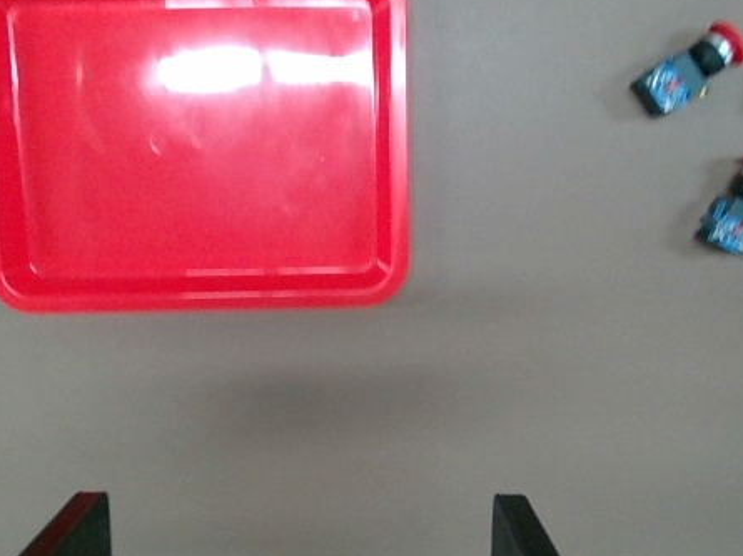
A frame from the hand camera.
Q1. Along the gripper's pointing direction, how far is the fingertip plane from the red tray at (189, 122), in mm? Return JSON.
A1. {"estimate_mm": 360}

